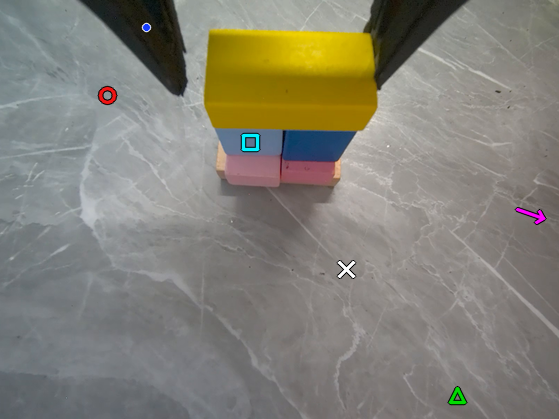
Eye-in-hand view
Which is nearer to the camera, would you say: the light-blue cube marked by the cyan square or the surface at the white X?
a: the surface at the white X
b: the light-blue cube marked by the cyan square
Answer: b: the light-blue cube marked by the cyan square
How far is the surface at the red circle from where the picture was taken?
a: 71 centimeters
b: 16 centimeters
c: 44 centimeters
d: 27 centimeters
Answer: b: 16 centimeters
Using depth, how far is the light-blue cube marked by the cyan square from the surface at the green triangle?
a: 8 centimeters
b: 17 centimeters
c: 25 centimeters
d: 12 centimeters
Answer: b: 17 centimeters
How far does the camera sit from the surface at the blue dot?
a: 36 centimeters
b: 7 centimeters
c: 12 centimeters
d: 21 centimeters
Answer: b: 7 centimeters
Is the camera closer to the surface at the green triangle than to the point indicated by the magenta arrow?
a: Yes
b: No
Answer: a: Yes
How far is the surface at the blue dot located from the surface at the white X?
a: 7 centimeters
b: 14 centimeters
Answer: b: 14 centimeters
